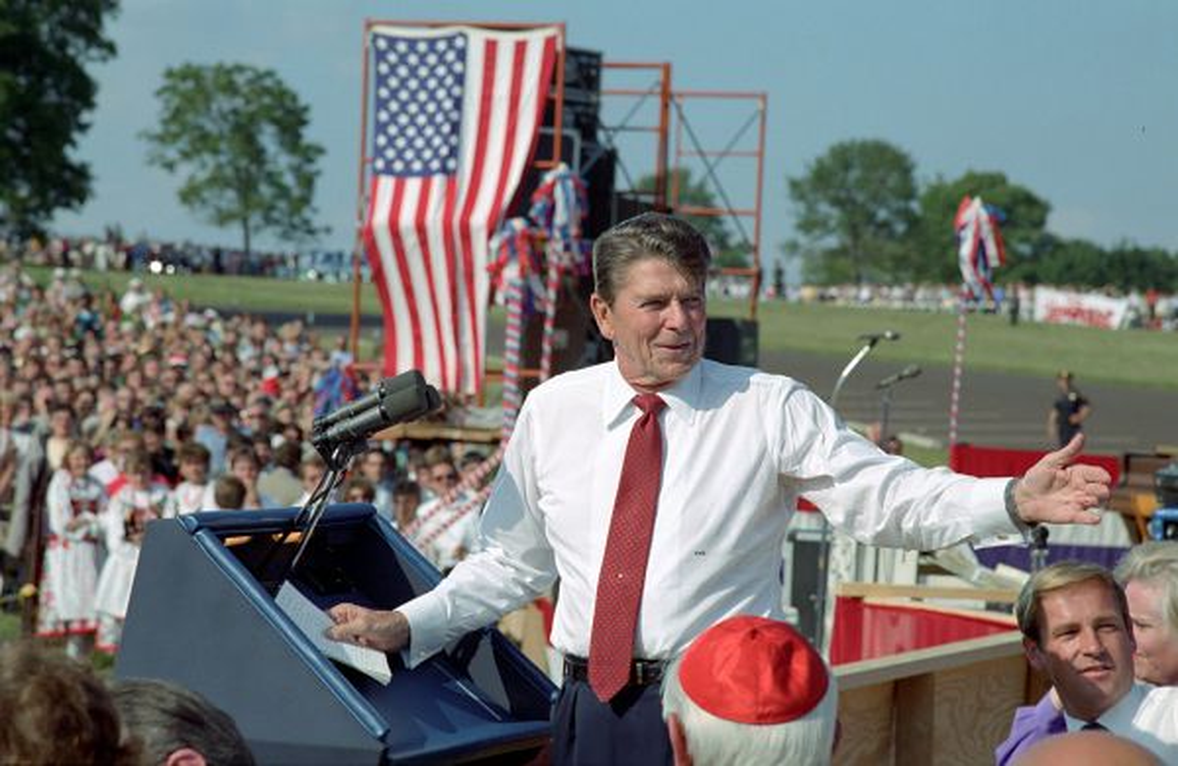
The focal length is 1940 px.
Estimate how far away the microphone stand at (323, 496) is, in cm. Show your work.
Edges: (359, 438), (285, 572)
True size across the view: about 26.4 cm
Size in the image = sqrt((359 - 285)^2 + (572 - 438)^2) = 153 px
Depth = focal length * true size / size in the image = 1940 * 26.4 / 153 = 334.7 cm
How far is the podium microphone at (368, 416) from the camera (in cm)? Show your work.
Edges: (313, 446), (432, 384)
True size across the view: about 22.6 cm
Size in the image = sqrt((432 - 313)^2 + (446 - 384)^2) = 134 px
Depth = focal length * true size / size in the image = 1940 * 22.6 / 134 = 327.2 cm
